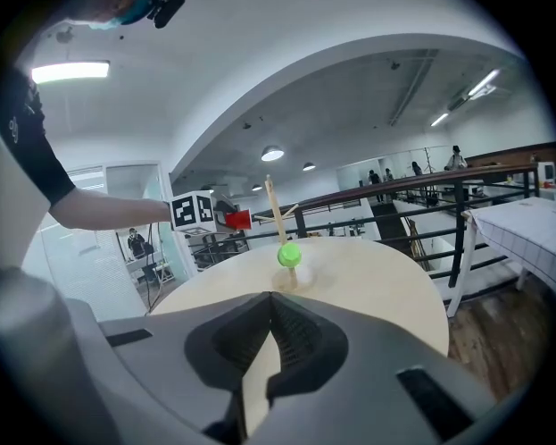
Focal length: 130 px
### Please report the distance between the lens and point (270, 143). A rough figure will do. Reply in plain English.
The depth is 4.3 metres.

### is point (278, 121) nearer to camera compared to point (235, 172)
yes

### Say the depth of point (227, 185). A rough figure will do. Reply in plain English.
4.8 metres from the camera.

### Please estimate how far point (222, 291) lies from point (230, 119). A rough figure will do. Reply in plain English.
Roughly 1.6 metres in a straight line.

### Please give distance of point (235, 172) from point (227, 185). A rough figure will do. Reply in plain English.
roughly 0.9 metres

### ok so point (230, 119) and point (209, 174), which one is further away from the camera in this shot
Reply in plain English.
Point (209, 174) is further.

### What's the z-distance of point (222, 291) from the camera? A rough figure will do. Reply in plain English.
It's about 0.5 metres away.

